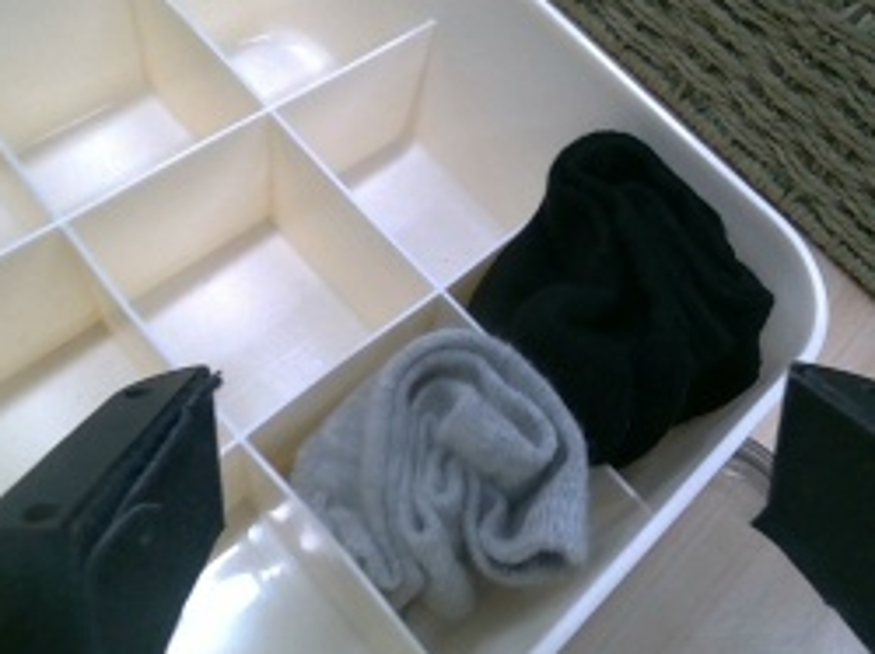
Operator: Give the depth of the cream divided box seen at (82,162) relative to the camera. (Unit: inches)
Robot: 8.8 inches
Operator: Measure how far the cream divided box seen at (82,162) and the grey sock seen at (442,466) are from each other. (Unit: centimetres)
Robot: 15.2 centimetres
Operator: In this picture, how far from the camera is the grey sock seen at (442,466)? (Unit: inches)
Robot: 5.8 inches
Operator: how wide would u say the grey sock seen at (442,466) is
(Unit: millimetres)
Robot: 50 millimetres
